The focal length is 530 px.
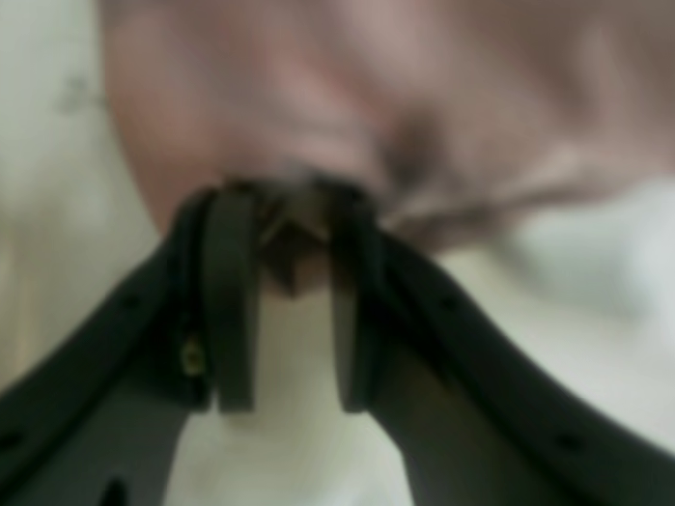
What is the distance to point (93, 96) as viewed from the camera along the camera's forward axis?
15.1cm

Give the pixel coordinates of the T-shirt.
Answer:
(445, 48)

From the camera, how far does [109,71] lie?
149mm

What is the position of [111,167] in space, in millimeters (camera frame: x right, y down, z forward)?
(-67, -25, 151)

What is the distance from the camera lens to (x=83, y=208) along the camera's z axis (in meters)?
0.152

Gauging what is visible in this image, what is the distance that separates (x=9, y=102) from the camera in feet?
0.508

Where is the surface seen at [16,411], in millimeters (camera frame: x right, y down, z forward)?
(-37, 19, 59)

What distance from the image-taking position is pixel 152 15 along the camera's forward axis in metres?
0.147

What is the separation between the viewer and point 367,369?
98mm

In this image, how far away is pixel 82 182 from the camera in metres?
0.152

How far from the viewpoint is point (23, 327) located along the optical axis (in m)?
0.156
